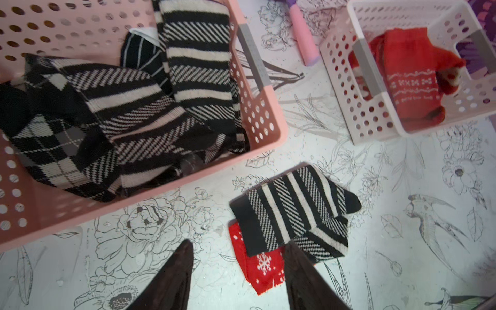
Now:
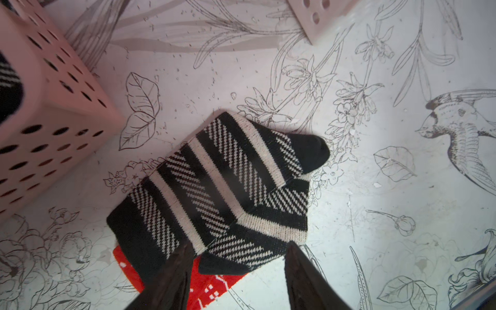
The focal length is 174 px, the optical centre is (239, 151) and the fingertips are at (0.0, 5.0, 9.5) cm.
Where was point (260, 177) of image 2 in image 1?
[325, 207]
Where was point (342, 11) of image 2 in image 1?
[379, 139]
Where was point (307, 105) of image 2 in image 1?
[348, 175]
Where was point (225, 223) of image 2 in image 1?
[304, 227]
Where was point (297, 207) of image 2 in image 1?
[342, 232]
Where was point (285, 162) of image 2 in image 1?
[338, 203]
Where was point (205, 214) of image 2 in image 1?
[292, 219]
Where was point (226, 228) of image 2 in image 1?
[304, 231]
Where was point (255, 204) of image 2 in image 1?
[322, 222]
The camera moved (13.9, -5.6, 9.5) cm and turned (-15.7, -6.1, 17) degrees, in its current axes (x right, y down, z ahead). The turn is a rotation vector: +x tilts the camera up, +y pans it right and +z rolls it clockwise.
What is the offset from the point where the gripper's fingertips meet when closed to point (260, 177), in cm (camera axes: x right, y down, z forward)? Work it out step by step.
Same point in image 1: (325, 207)
Lens distortion: small
Without the rotation = (325, 207) rotated by (15.7, 6.1, -17) degrees = (352, 129)
Disparity in x = 352 − 260 = 92 px
Pixels from centre = 352 − 239 = 113 px
Depth = (focal length × move right − pixels from centre × move ahead) ÷ disparity = (174 × 13.9 − 113 × 9.5) ÷ 92 = (2418.6 − 1073.5) ÷ 92 = 1345.1 ÷ 92 = 14.6 cm
Right of the camera ≈ 1.7 cm
Down from the camera ≈ 2.0 cm
From the fingertips = (right, down, depth) − fingertips = (1.7, 2.0, 14.6) − (0.0, 5.0, 9.5) = (1.7, -3.0, 5.1) cm
If I closed now, would that point be between the fingertips? no
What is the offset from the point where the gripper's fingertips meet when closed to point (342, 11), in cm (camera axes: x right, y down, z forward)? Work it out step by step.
Same point in image 1: (379, 139)
Lens distortion: small
Without the rotation = (379, 139) rotated by (15.7, 6.1, -17) degrees = (409, 32)
Disparity in x = 409 − 342 = 67 px
Pixels from centre = 409 − 239 = 170 px
Depth = (focal length × move right − pixels from centre × move ahead) ÷ disparity = (174 × 13.9 − 170 × 9.5) ÷ 67 = (2418.6 − 1615) ÷ 67 = 803.6 ÷ 67 = 12.0 cm
Right of the camera ≈ 7.2 cm
Down from the camera ≈ -9.1 cm
From the fingertips = (right, down, depth) − fingertips = (7.2, -9.1, 12.0) − (0.0, 5.0, 9.5) = (7.2, -14.1, 2.5) cm
If I closed now, would that point be between the fingertips? no
